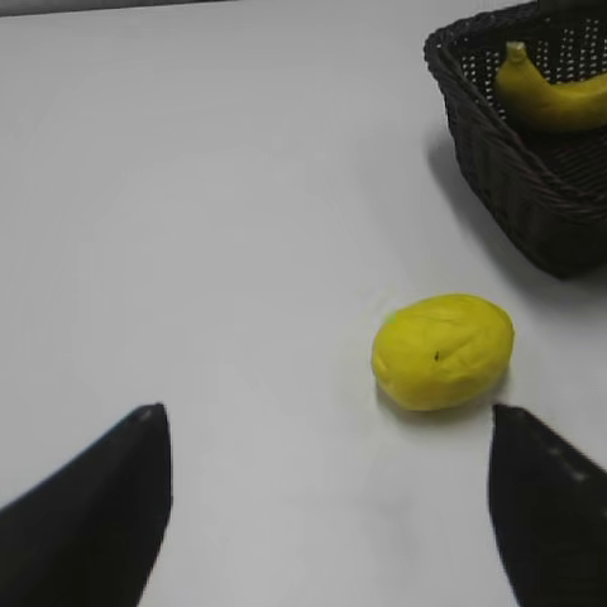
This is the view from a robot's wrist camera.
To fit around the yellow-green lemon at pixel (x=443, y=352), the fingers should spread 3.2 inches.
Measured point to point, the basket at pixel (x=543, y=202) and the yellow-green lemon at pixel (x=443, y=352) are 4.0 inches apart.
